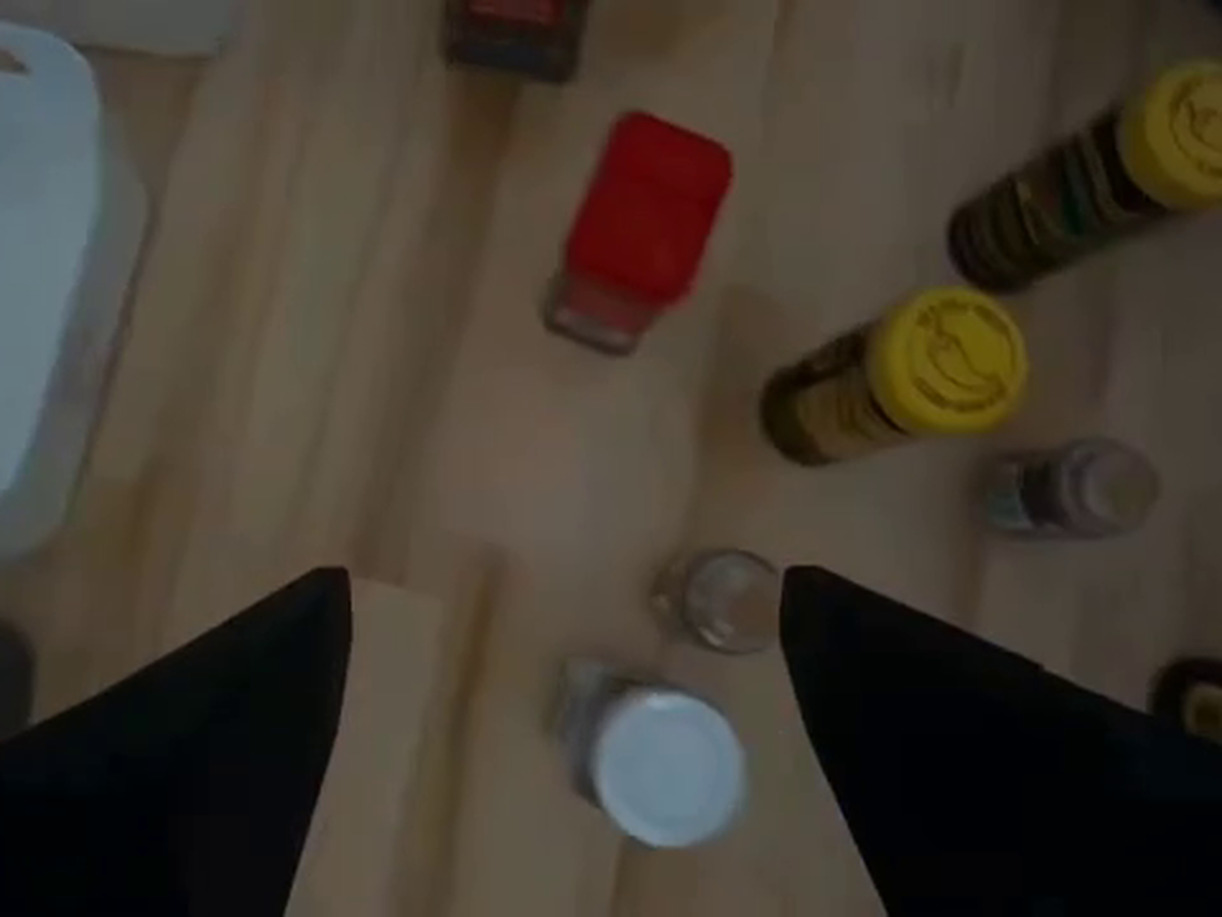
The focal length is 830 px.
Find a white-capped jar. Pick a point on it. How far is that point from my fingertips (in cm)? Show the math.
Where the fingertips would meet: at (575, 609), depth ≈ 11.0 cm
White-capped jar: at (660, 760), depth ≈ 24.8 cm
Ahead = object depth − fingertip depth = 24.8 − 11.0 = 13.8 cm
Right of the fingertips ≈ 3.9 cm
Down from the fingertips ≈ 7.0 cm
Distance = √(ahead² + right² + down²) = √(13.8² + 3.9² + 7.0²) = 16.0 cm
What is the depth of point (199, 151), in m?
0.369
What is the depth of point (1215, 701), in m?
0.340
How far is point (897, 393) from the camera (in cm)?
26.9
